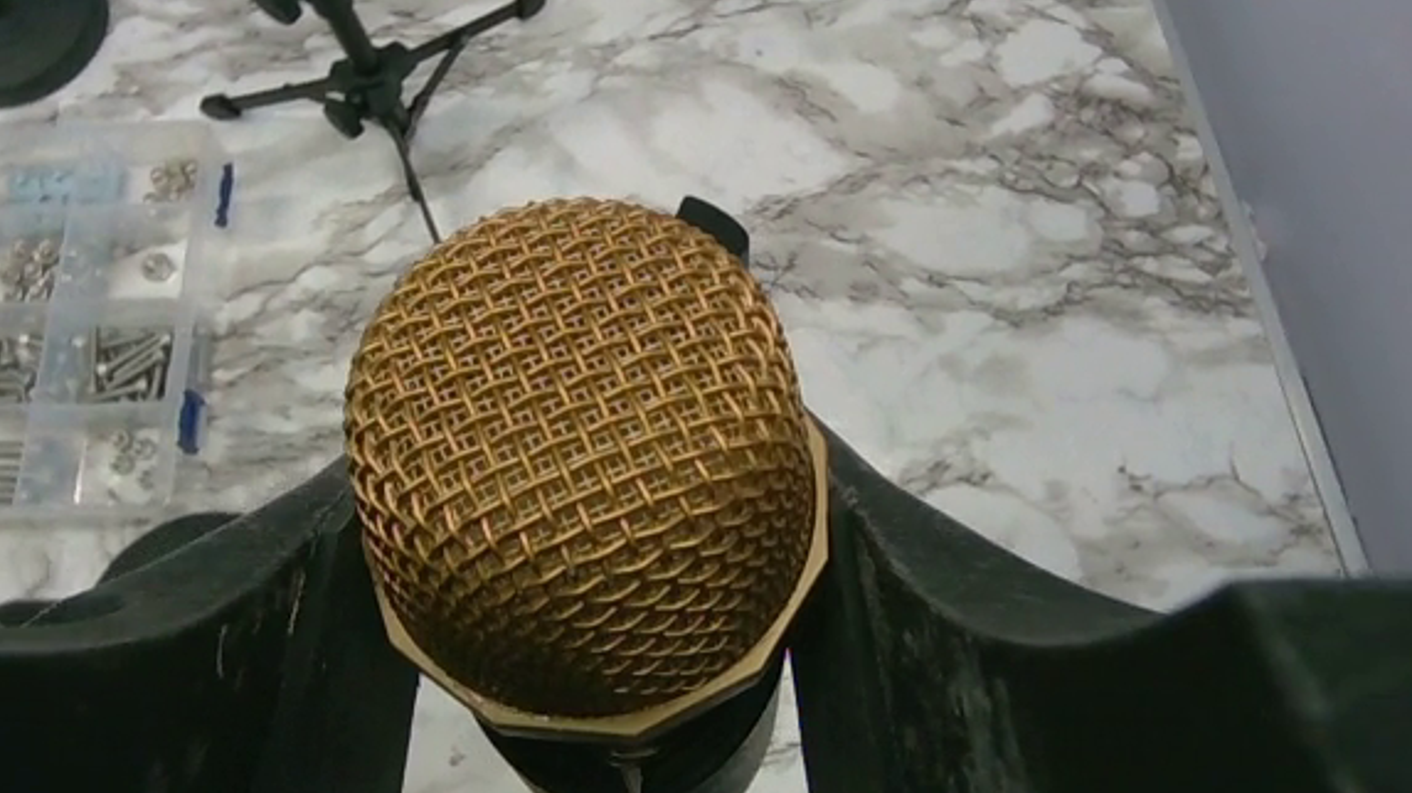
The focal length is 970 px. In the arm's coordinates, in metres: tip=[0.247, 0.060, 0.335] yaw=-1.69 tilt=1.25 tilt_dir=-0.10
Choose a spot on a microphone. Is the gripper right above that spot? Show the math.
Microphone: pixel (587, 454)
Where the gripper would land: (607, 426)
Gap right in the picture ≈ 0.003 m
Gap up in the picture ≈ -0.016 m
Picture right, in the arm's axes = (cos(yaw), sin(yaw)) = (cos(-1.69), sin(-1.69)) = (-0.119, -0.993)
Picture up, in the arm's axes = (-sin(yaw), cos(yaw)) = (0.993, -0.119)
Move = gap right · picture right + gap up · picture up = 0.003 · (-0.119, -0.993) + (-0.016) · (0.993, -0.119) = (-0.016, -0.001) m
New position = tip + move = (0.247, 0.060) + (-0.016, -0.001) = (0.231, 0.059) m
Length of the move = √((-0.016)² + (-0.001)²) = 0.016 m
Lined up (within 0.02 m)? 0.016 < 0.02, so yes
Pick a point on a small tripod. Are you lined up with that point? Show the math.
Small tripod: pixel (363, 84)
Where the gripper would land: (607, 426)
Gap right in the picture ≈ -0.142 m
Gap up in the picture ≈ 0.232 m
Picture right, in the arm's axes = (cos(yaw), sin(yaw)) = (cos(-1.69), sin(-1.69)) = (-0.119, -0.993)
Picture up, in the arm's axes = (-sin(yaw), cos(yaw)) = (0.993, -0.119)
Move = gap right · picture right + gap up · picture up = -0.142 · (-0.119, -0.993) + 0.232 · (0.993, -0.119) = (0.247, 0.113) m
New position = tip + move = (0.247, 0.060) + (0.247, 0.113) = (0.494, 0.173) m
Length of the move = √(0.247² + 0.113²) = 0.272 m
Lined up (within 0.02 m)? 0.272 ≥ 0.02, so no
